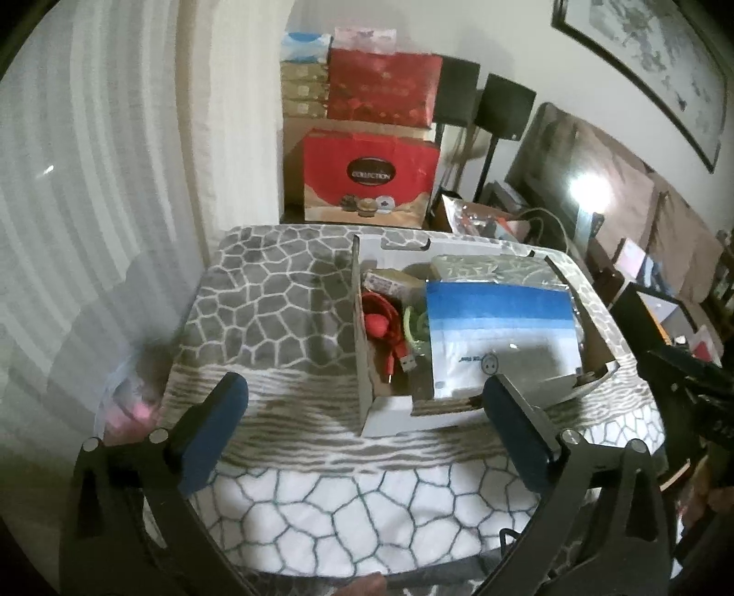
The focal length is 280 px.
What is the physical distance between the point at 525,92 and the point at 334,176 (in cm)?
73.7

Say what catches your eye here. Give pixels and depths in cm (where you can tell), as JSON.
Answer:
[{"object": "open white cardboard box", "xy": [390, 415], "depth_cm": 16.3}, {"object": "blue-and-white packet", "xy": [499, 334], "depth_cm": 21.4}, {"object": "stone-patterned blanket", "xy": [275, 312], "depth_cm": 28.1}, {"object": "red cable", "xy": [390, 321]}]

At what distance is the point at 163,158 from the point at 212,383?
292 millimetres

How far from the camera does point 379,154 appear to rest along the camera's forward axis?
605 mm

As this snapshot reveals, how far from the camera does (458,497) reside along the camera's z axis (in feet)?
0.544

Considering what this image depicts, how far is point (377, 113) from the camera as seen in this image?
612 mm

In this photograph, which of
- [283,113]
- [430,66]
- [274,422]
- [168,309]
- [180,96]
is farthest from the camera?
[283,113]

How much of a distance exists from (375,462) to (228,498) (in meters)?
0.116

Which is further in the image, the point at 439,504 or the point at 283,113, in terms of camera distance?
the point at 283,113

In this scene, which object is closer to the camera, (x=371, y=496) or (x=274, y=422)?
(x=371, y=496)

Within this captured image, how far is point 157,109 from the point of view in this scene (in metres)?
0.217

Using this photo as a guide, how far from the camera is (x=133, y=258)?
32.2 centimetres

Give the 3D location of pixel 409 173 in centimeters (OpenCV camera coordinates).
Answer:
(10.9, -30.2, 64.8)

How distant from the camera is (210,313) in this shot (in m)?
0.270

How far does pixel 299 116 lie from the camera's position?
2.013 feet

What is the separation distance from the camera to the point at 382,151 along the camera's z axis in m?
0.599

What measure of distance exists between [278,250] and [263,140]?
0.254m

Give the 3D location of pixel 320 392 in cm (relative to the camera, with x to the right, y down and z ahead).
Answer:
(-3.8, 8.1, 22.5)
